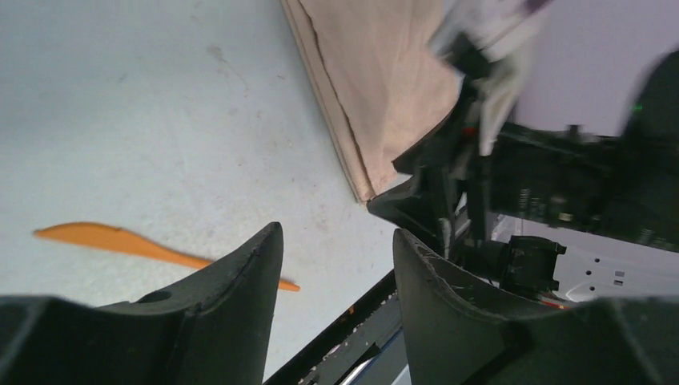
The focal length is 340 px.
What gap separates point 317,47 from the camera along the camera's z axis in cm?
29.3

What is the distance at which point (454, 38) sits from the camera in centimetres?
15.8

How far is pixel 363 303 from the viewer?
39.5cm

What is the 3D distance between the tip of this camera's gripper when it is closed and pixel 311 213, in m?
0.171

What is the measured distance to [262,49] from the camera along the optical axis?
263 mm

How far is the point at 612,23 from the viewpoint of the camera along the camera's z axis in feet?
1.881

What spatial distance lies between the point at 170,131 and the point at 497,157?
0.668 ft

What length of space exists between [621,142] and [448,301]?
0.415ft

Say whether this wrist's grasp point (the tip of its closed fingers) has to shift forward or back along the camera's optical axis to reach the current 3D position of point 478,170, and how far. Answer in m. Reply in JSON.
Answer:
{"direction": "forward", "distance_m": 0.040}

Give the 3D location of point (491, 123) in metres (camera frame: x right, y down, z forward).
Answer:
(0.078, -0.036, 0.179)

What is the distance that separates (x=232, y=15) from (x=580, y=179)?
24.4cm

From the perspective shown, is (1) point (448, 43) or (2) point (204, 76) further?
(2) point (204, 76)

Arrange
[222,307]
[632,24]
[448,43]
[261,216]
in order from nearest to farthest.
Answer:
[222,307], [448,43], [261,216], [632,24]

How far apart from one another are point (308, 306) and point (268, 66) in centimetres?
21.7

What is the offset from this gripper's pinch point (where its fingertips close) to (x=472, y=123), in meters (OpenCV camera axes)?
(0.075, -0.057, 0.043)

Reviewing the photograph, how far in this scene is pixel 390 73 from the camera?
1.225ft

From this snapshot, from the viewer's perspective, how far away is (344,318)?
1.230ft

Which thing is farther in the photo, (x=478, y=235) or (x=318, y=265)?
(x=318, y=265)

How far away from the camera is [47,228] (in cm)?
18.1

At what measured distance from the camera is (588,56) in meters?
0.611

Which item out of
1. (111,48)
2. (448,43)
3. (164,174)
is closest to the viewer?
(448,43)

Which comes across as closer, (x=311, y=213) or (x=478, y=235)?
(x=478, y=235)

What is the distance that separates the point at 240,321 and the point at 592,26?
0.756m

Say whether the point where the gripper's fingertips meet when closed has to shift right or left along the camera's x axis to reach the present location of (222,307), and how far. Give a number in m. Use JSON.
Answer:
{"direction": "left", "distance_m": 0.024}

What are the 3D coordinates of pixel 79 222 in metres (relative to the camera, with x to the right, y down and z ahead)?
(-0.146, 0.016, 0.191)

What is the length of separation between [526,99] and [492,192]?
24.01 inches

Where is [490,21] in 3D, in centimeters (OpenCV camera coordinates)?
(6.2, -7.2, 14.2)
